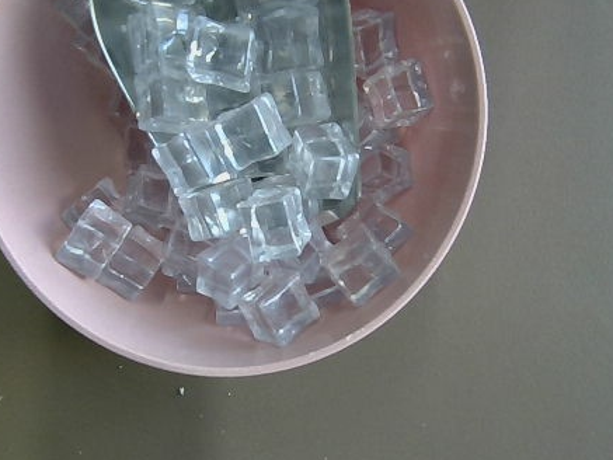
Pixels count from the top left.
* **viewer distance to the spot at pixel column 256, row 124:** 24.6 cm
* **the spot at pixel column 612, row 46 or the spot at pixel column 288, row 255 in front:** The spot at pixel column 288, row 255
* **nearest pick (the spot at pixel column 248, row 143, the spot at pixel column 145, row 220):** The spot at pixel column 248, row 143
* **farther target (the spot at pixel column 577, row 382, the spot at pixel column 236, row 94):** The spot at pixel column 577, row 382
